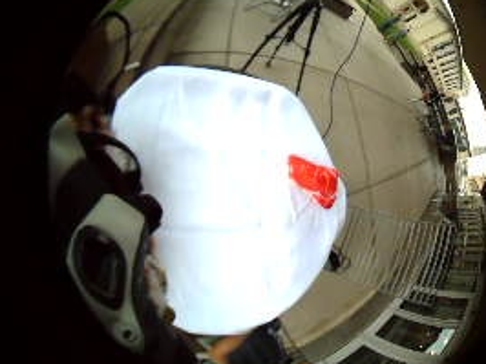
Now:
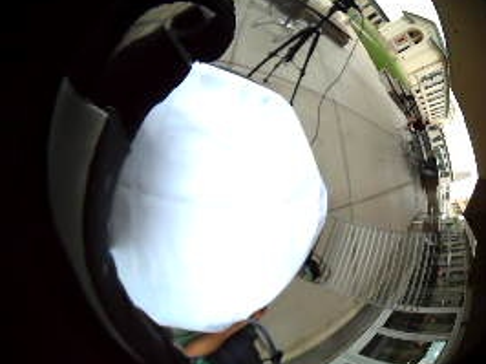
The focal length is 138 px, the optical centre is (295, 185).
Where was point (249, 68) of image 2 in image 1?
[248, 54]
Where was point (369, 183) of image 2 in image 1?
[387, 163]
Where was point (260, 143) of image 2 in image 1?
[269, 152]
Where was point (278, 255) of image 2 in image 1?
[298, 264]
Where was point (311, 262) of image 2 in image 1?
[331, 255]
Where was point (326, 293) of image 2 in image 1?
[345, 280]
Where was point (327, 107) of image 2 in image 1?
[338, 84]
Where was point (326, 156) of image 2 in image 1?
[341, 138]
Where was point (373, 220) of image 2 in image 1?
[391, 202]
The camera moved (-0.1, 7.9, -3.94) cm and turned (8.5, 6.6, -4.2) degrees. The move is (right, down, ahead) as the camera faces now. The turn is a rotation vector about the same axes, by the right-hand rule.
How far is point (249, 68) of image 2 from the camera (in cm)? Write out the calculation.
Match in image 1: (248, 54)
Lens distortion: too large to triangulate
Depth ≈ 111.7 cm
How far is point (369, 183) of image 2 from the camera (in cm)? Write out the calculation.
Match in image 1: (387, 163)
Lens distortion: too large to triangulate
Depth ≈ 211.4 cm
